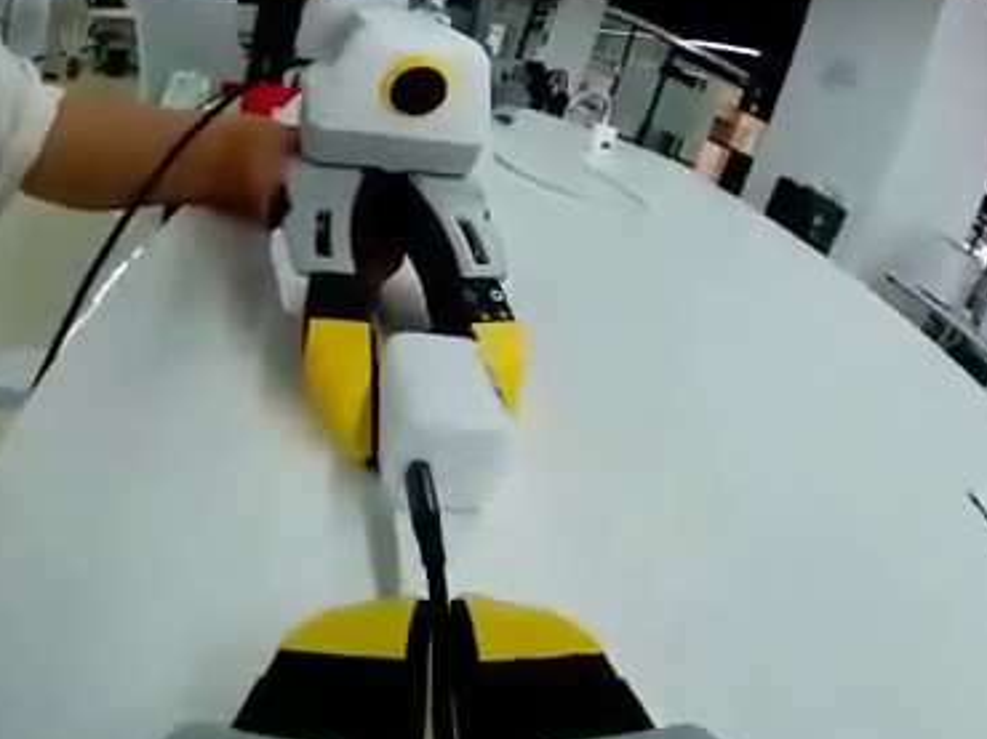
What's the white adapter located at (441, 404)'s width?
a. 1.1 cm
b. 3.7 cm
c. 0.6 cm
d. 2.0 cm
b

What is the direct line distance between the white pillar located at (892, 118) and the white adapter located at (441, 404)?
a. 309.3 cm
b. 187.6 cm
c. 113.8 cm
a

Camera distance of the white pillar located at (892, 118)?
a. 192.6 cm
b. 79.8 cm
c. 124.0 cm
a

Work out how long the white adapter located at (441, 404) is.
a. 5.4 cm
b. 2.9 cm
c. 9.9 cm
a

